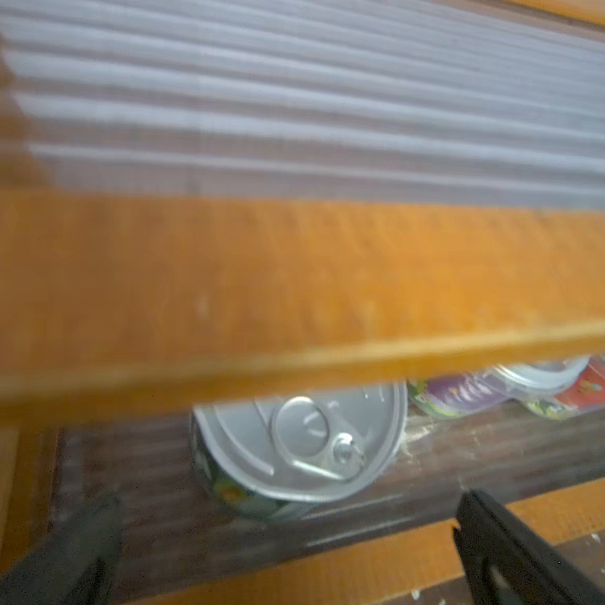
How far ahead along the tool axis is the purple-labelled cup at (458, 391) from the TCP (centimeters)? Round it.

Something like 7 centimeters.

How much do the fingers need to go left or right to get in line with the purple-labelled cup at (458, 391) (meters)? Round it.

That's 0.08 meters right.

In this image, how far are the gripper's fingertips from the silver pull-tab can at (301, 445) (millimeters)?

Roughly 18 millimeters.

